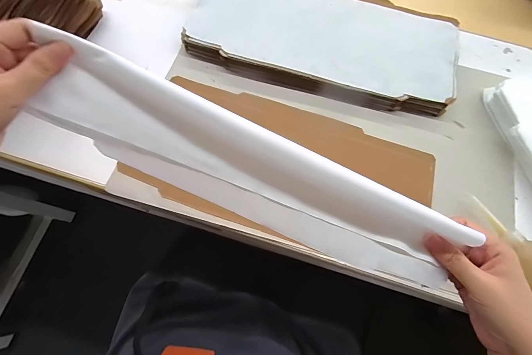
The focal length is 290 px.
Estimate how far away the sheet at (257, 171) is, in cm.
27.1
